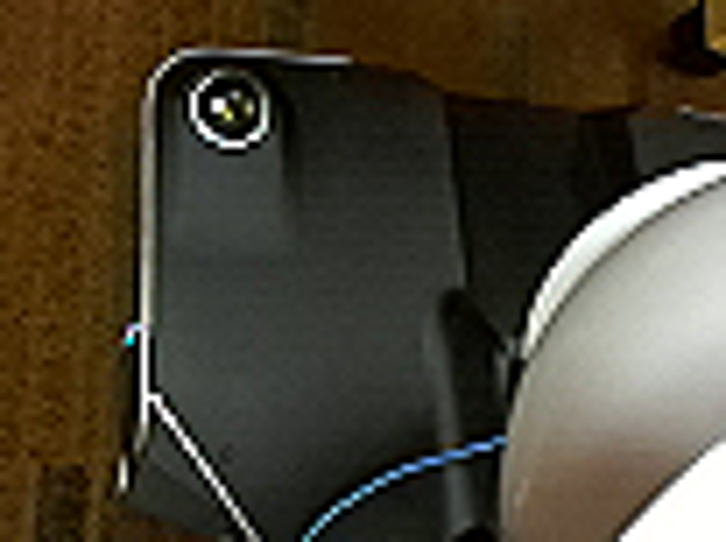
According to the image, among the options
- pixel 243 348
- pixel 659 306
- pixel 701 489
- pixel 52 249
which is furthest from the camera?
pixel 52 249

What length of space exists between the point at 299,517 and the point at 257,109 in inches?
11.60

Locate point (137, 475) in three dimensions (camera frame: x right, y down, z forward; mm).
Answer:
(-142, 130, 417)

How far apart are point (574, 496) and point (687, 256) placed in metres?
0.050

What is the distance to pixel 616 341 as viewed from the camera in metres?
0.116

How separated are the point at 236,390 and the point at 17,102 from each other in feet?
1.520

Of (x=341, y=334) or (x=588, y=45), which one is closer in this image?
(x=341, y=334)

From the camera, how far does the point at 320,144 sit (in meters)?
0.503

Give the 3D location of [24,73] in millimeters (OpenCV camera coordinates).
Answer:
(-358, -210, 717)

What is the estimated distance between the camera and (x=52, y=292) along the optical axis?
2.284 ft

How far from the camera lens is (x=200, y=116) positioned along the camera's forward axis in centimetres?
48.1

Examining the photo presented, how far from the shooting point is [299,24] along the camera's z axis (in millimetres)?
819

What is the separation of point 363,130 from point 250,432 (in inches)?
9.75

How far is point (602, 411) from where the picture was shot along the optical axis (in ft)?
0.358

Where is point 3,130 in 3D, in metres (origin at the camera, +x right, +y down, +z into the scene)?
(-0.373, -0.147, 0.704)

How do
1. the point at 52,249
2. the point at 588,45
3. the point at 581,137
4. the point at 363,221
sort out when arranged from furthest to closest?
the point at 588,45 > the point at 52,249 > the point at 581,137 > the point at 363,221

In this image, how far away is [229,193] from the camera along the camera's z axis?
477 mm

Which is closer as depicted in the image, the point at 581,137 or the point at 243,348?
the point at 243,348

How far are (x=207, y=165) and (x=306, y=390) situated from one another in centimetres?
17.9

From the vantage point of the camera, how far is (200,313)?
45.4 cm

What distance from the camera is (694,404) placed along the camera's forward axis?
96 millimetres

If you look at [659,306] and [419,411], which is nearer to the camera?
[659,306]

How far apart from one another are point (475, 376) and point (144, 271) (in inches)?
9.83
